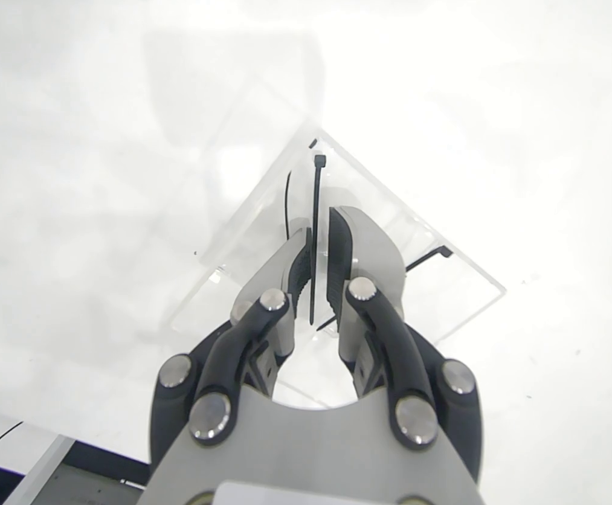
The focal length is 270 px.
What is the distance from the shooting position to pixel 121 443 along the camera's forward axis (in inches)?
8.74

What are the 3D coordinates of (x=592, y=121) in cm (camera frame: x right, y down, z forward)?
(12.3, -5.7, 10.6)

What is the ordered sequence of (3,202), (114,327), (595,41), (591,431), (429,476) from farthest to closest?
(591,431) → (114,327) → (3,202) → (595,41) → (429,476)

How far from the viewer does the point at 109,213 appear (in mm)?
128

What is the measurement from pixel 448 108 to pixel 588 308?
15.1 cm

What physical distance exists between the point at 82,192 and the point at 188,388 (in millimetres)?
107

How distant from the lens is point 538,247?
5.38 inches

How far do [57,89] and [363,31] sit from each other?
0.120m

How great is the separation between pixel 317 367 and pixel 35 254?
16.4cm

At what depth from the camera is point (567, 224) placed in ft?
0.426

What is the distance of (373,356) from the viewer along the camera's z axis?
2.93 inches

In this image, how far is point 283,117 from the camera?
4.19 inches

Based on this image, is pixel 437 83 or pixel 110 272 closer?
pixel 437 83

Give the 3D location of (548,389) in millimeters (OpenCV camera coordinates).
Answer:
(170, 94, 192)

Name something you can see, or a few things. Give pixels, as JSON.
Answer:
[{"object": "black zip tie", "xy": [316, 193]}, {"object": "walled clear tray", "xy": [450, 296]}]

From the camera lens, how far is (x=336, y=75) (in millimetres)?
99

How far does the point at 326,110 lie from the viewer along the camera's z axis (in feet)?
0.345

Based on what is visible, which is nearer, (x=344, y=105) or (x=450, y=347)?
(x=344, y=105)
